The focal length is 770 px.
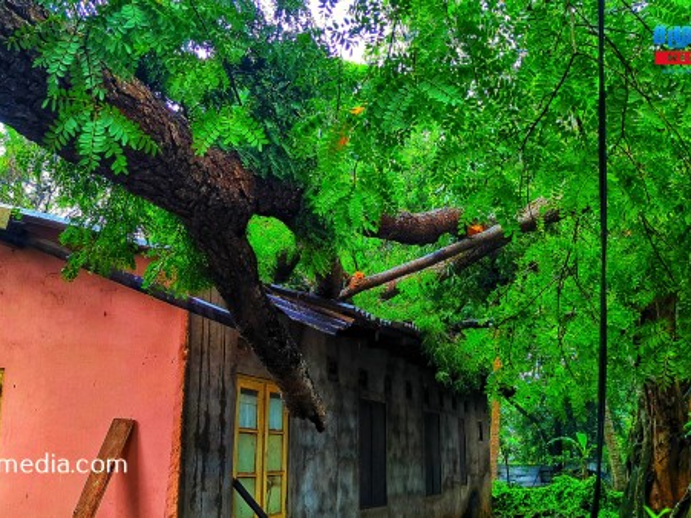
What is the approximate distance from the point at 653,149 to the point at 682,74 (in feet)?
1.36

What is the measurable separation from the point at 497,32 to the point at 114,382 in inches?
177

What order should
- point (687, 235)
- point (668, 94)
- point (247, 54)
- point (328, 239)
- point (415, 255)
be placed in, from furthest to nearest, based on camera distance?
point (415, 255) → point (328, 239) → point (247, 54) → point (687, 235) → point (668, 94)

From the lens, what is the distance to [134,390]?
19.8 feet

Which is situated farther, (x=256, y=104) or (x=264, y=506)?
(x=264, y=506)

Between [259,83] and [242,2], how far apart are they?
72 centimetres

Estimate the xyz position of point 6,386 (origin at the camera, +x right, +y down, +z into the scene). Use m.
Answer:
(-2.88, 1.09, 6.43)

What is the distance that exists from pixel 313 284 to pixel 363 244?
2.29 feet

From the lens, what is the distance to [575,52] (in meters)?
2.45

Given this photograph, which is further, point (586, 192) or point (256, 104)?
point (256, 104)

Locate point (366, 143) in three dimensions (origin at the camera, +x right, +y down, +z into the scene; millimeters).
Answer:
(73, -398, 2661)

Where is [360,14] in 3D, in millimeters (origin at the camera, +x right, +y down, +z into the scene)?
(60, -967, 3058)

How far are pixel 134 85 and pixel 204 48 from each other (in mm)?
439

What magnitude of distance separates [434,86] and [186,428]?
4186 millimetres

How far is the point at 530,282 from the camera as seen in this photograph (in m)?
5.98

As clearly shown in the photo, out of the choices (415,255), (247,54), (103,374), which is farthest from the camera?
(415,255)

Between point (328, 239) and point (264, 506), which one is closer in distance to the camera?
point (328, 239)

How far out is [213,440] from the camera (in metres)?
6.26

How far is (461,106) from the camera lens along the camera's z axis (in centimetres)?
261

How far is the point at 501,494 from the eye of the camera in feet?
61.7

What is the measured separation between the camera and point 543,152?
2966mm

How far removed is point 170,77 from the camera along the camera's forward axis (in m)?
3.77

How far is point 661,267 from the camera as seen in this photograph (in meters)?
3.64
